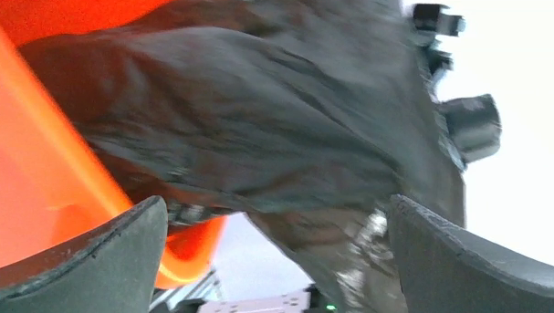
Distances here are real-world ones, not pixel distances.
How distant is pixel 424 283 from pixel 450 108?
0.359 meters

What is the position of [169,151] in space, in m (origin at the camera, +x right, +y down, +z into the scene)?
(-0.073, -0.003, 0.266)

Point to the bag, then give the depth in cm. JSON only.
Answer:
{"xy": [275, 127], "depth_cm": 24.2}

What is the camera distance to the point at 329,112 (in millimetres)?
232

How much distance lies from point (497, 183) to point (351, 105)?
2.279 feet

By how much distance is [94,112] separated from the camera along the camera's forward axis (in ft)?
0.913

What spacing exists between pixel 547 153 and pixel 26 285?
2.926 feet

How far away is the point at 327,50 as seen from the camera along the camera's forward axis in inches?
9.62

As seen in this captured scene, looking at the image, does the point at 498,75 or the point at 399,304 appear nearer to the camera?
the point at 399,304

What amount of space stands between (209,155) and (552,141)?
757mm

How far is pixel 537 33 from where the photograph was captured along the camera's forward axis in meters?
0.727

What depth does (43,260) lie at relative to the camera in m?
0.087

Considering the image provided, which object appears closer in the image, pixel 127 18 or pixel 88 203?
pixel 88 203

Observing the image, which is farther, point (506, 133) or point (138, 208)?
point (506, 133)

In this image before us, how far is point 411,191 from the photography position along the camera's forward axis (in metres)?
0.224

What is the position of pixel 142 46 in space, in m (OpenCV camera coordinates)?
(-0.090, -0.074, 0.264)

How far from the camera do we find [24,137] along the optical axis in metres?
0.232

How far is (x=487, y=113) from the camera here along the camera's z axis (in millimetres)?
414
